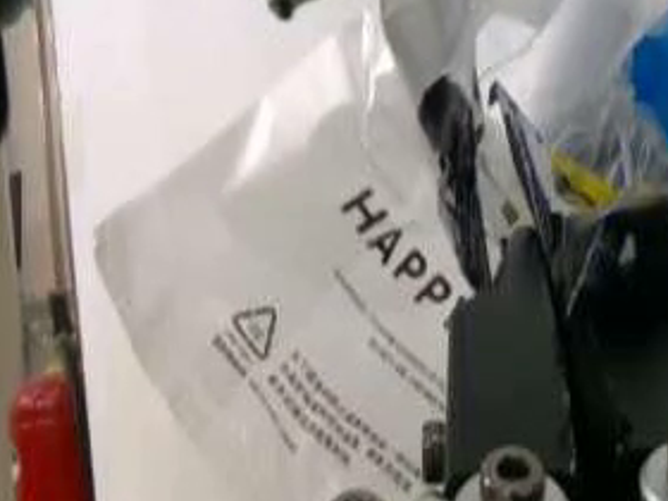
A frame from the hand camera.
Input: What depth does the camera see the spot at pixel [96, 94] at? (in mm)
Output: 896 millimeters or so.
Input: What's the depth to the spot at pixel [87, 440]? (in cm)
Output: It's about 96.8 centimeters away.
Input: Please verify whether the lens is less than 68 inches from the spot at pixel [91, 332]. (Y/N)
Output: Y
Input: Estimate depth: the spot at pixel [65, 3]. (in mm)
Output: Maybe 938 millimeters.
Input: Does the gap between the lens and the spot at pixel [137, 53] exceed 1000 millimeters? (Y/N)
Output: N
